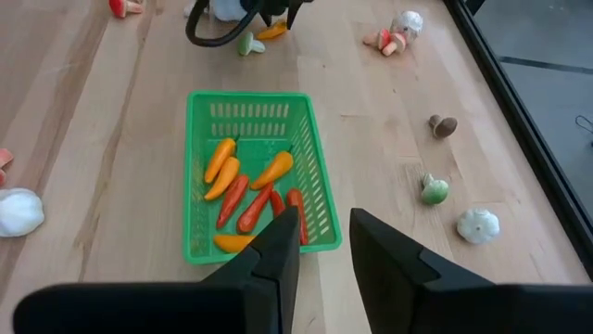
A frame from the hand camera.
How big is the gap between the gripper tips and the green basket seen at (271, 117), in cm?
Roughly 20.8 centimeters.
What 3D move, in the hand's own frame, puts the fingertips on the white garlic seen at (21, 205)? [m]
0.217 meters left; 0.047 meters down; 0.102 meters forward.
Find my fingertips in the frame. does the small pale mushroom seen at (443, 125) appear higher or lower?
Higher.
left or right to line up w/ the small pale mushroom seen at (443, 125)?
Right.
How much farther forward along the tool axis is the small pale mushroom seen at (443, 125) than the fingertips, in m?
Roughly 0.263 meters.
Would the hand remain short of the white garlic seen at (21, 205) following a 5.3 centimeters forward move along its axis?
Yes.
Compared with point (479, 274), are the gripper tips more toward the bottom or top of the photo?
Top.
